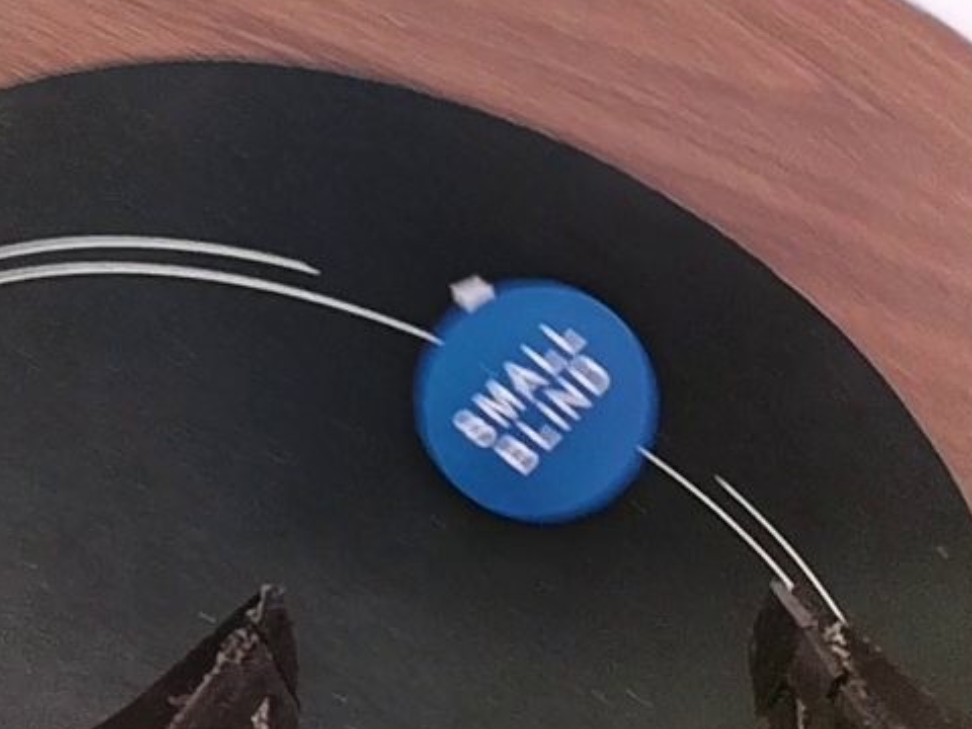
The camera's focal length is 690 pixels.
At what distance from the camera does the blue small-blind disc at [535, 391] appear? Around 13.8cm.
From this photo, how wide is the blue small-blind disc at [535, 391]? Around 4.8cm.
